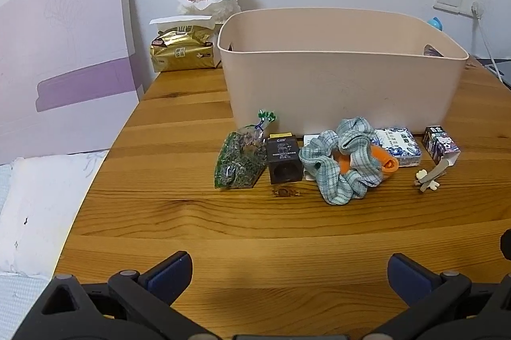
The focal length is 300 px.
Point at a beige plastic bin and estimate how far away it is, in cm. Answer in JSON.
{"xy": [342, 82], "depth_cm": 28.1}
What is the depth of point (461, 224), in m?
0.26
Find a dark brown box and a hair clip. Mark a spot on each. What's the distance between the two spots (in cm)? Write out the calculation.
Dark brown box: pixel (285, 160), depth ≈ 28.2 cm
Hair clip: pixel (430, 178), depth ≈ 29.2 cm
Difference in the image plane ≈ 15.3 cm
Depth difference = 29.2 - 28.2 = 1.0 cm
Distance = √(difference in the image plane² + depth difference²) = √(15.3² + 1.0²) = 15.3 cm
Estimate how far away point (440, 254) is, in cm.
23.8
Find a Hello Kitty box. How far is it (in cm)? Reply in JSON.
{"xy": [442, 145], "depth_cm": 31.1}
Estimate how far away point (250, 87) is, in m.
0.29
